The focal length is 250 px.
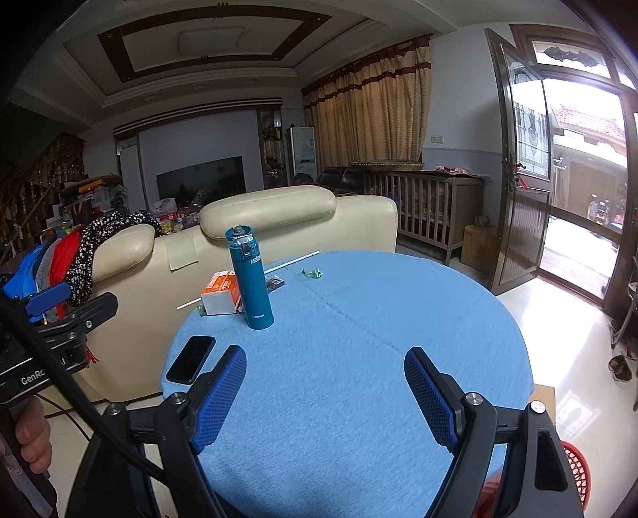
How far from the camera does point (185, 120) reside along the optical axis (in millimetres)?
3182

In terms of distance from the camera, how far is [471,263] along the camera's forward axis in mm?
2027

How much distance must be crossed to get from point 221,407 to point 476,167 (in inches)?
112.06

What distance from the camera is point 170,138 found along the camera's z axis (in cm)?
317.2

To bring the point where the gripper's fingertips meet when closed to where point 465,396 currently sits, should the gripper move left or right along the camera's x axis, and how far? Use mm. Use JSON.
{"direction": "right", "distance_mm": 55}

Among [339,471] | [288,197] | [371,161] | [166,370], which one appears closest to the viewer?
[339,471]

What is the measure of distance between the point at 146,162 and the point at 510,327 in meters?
4.897

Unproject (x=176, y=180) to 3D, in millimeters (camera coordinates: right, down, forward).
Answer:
(-2566, -1760, 3494)

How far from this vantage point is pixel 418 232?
7.537ft

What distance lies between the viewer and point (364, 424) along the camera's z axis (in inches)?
12.66

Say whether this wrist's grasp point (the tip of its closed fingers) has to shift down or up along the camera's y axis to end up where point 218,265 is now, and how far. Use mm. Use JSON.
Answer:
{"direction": "up", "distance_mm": 90}

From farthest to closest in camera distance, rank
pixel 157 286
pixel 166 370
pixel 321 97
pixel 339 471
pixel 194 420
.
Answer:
pixel 321 97, pixel 157 286, pixel 166 370, pixel 339 471, pixel 194 420

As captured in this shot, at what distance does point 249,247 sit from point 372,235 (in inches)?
29.24

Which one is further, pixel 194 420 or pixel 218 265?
pixel 218 265

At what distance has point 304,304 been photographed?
25.09 inches

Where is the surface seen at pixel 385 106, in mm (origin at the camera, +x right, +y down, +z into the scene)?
(852, -2369, 2647)

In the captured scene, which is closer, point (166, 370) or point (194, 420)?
point (194, 420)

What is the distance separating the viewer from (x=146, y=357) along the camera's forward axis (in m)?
0.743

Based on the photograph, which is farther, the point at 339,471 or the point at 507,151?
the point at 507,151

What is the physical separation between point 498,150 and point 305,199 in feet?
7.303

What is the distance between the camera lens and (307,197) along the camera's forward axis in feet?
2.916

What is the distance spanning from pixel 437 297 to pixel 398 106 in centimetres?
302.4

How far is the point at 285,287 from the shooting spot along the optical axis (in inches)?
28.54

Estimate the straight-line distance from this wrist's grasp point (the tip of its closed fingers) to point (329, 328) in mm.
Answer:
417

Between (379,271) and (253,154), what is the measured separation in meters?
4.449

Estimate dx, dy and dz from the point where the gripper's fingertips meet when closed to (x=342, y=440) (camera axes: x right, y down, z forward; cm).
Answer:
(2.7, 19.4, 17.0)

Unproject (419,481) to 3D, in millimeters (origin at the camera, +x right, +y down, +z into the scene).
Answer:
(127, 263, 221)
